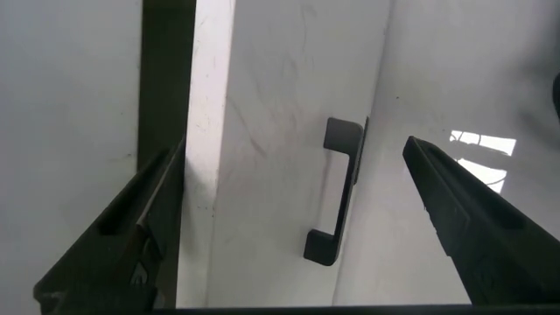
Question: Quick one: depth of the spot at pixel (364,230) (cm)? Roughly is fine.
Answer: 64 cm or so.

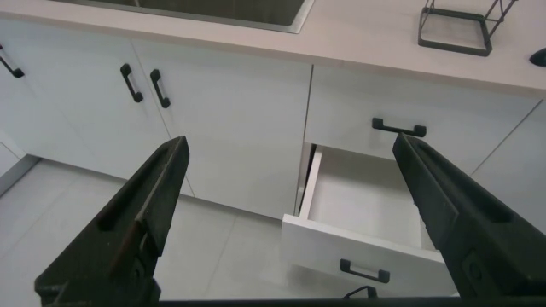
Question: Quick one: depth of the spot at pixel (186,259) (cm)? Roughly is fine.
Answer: 105 cm or so.

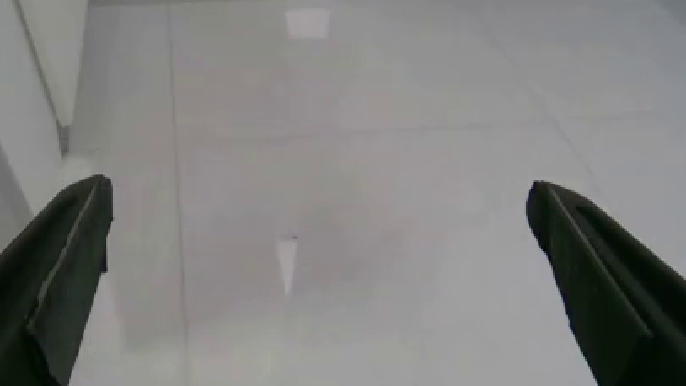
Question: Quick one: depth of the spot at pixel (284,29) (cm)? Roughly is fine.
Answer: 131 cm or so.

